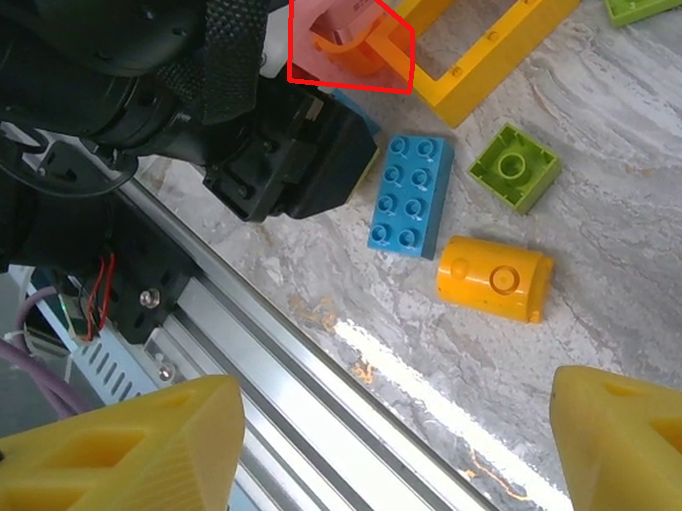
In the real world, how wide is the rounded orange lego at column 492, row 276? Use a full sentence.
To grasp the rounded orange lego at column 492, row 276, the gripper must open about 3 cm.
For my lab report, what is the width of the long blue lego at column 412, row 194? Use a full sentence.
The breadth of the long blue lego at column 412, row 194 is about 3 cm.
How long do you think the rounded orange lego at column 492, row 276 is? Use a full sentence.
End to end, the rounded orange lego at column 492, row 276 spans about 5 cm.
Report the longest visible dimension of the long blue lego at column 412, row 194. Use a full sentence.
The overall length of the long blue lego at column 412, row 194 works out to 6 cm.
